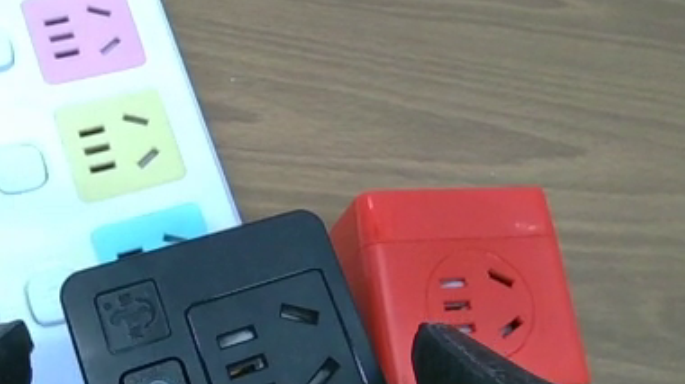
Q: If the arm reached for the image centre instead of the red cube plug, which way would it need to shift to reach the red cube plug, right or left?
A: right
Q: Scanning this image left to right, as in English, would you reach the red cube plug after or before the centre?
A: after
